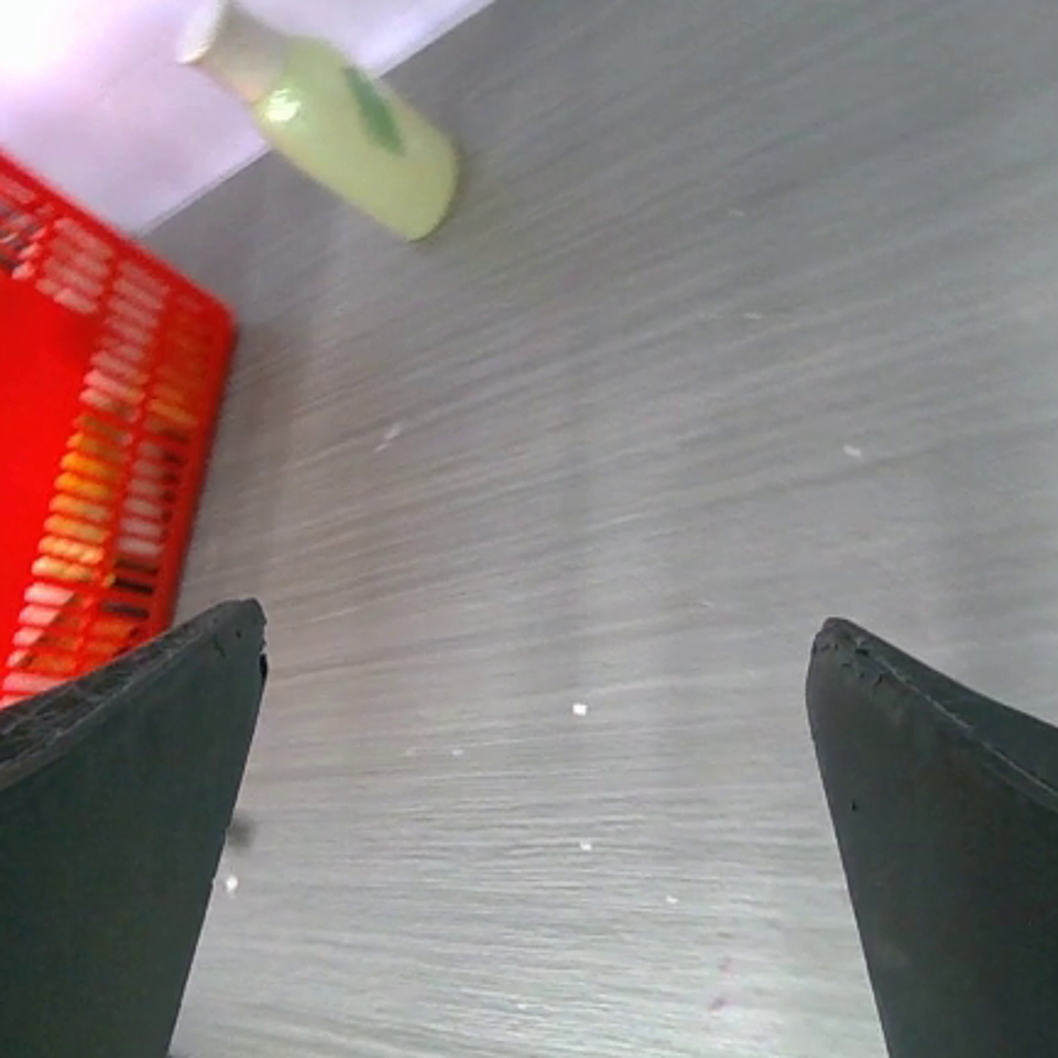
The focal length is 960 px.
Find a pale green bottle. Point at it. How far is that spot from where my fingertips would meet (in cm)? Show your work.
Where the fingertips would meet: pixel (529, 629), depth ≈ 14.9 cm
Pale green bottle: pixel (348, 128), depth ≈ 57.5 cm
Ahead = object depth − fingertip depth = 57.5 − 14.9 = 42.6 cm
Right of the fingertips ≈ -11.7 cm
Down from the fingertips ≈ -25.0 cm
Straight-line distance = √(ahead² + right² + down²) = √(42.6² + (-11.7)² + (-25.0)²) = 50.8 cm
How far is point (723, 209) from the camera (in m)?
0.489
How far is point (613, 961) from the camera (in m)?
0.410
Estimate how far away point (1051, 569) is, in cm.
34.5
